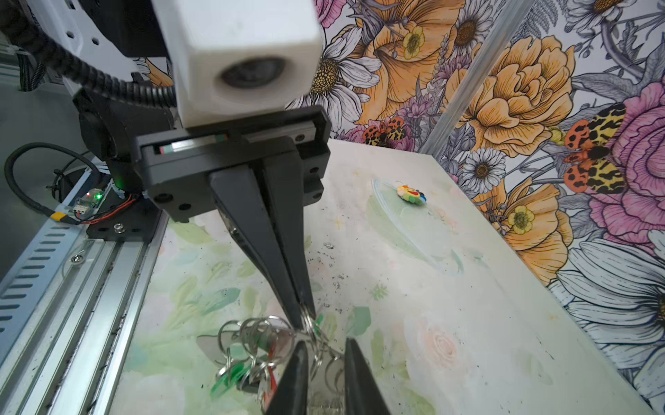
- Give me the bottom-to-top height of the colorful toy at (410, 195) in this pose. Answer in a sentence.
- The colorful toy at (410, 195) rises 0.8in from the work surface.
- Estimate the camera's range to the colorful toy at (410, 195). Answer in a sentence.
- From the lens, the colorful toy at (410, 195) is about 21.5in away.
